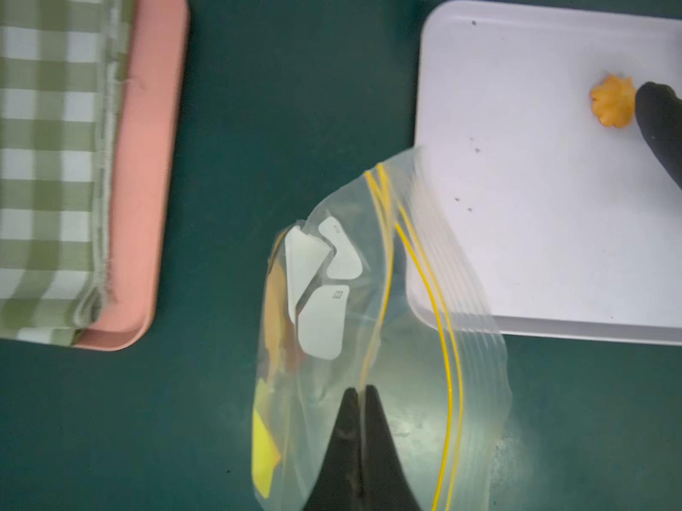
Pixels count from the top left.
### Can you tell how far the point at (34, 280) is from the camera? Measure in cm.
Roughly 25.5 centimetres.

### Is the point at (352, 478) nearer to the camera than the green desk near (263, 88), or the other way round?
The point at (352, 478).

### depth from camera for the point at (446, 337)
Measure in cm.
Roughly 25.0 centimetres.

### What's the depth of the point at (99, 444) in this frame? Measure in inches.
Roughly 10.7 inches.

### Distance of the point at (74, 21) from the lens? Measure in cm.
Roughly 25.1 centimetres.

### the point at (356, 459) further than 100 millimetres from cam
No.

